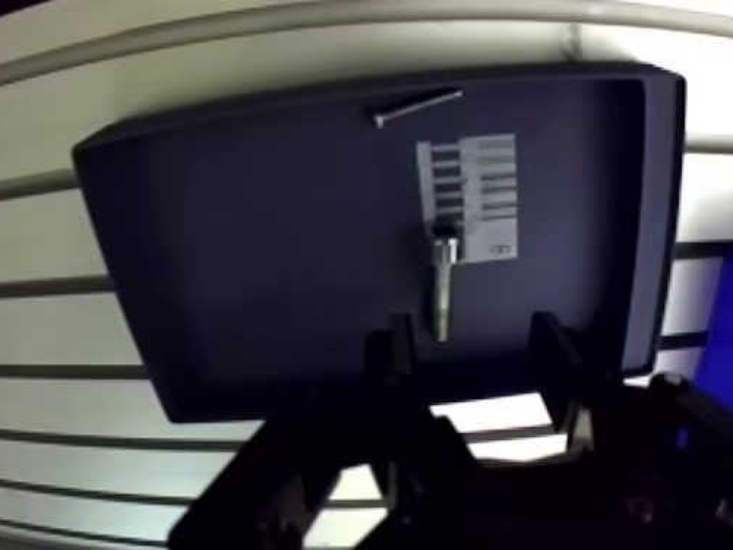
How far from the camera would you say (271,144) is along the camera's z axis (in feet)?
0.642

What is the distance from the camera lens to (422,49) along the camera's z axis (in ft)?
0.601

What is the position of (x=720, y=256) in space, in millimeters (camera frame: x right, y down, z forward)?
(163, -9, 222)

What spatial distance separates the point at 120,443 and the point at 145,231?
0.145m

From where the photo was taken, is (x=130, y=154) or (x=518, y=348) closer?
(x=130, y=154)

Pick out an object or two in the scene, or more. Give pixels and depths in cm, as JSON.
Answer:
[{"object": "dark tray", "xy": [256, 249], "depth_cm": 21.5}, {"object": "white label", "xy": [474, 183], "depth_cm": 20.1}, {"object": "thin long screw", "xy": [417, 107], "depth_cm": 18.4}]

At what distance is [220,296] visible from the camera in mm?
225

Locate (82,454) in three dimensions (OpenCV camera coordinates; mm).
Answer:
(-166, 104, 286)

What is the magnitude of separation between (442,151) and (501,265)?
2.06 inches

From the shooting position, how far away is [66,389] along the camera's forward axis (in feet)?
0.859

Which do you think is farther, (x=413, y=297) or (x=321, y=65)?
(x=413, y=297)

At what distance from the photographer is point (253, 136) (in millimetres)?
194

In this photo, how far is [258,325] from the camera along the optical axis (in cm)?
23.1

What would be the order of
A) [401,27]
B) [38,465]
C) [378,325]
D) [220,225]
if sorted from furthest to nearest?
[38,465], [378,325], [220,225], [401,27]

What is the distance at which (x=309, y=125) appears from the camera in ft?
0.629

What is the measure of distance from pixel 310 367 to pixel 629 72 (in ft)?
0.567

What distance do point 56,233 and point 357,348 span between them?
0.466ft

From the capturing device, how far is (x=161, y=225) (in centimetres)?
20.9
